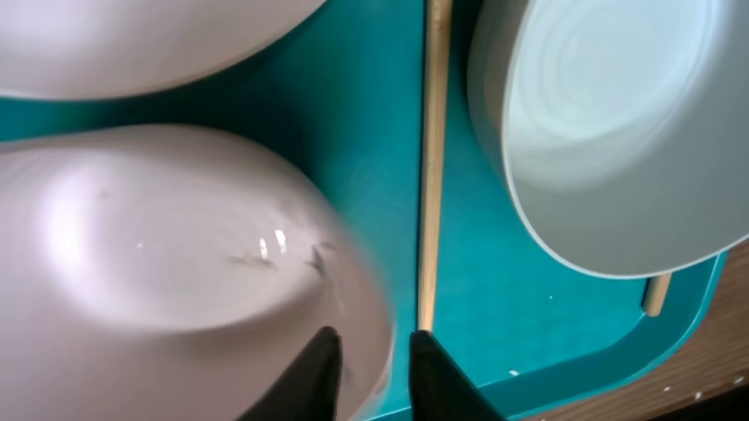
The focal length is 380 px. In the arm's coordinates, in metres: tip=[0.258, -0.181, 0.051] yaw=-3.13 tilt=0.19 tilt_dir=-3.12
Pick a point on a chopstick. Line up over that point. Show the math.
Chopstick: pixel (433, 57)
Going straight down, the gripper lands at: (348, 248)
Gap right in the image ≈ 0.029 m
Gap up in the image ≈ 0.064 m
Image right, in the arm's axes = (cos(yaw), sin(yaw)) = (cos(-3.13), sin(-3.13)) = (-1.000, -0.012)
Image up, in the arm's axes = (-sin(yaw), cos(yaw)) = (0.012, -1.000)
Move = gap right · image right + gap up · image up = 0.029 · (-1.000, -0.012) + 0.064 · (0.012, -1.000) = (-0.028, -0.064) m
Target = tip + move = (0.258, -0.181) + (-0.028, -0.064) = (0.230, -0.245) m
Distance to move = √((-0.028)² + (-0.064)²) = 0.070 m
Lined up before moving (within 0.02 m)? 0.070 ≥ 0.02, so no
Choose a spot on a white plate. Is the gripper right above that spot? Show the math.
White plate: pixel (180, 263)
Going straight down, the gripper lands at: (348, 248)
Gap right in the image ≈ -0.059 m
Gap up in the image ≈ -0.003 m
Image right, in the arm's axes = (cos(yaw), sin(yaw)) = (cos(-3.13), sin(-3.13)) = (-1.000, -0.012)
Image up, in the arm's axes = (-sin(yaw), cos(yaw)) = (0.012, -1.000)
Move = gap right · image right + gap up · image up = -0.059 · (-1.000, -0.012) + (-0.003) · (0.012, -1.000) = (0.059, 0.004) m
Target = tip + move = (0.258, -0.181) + (0.059, 0.004) = (0.317, -0.177) m
Distance to move = √(0.059² + 0.004²) = 0.059 m
Lined up (within 0.02 m)? 0.059 ≥ 0.02, so no
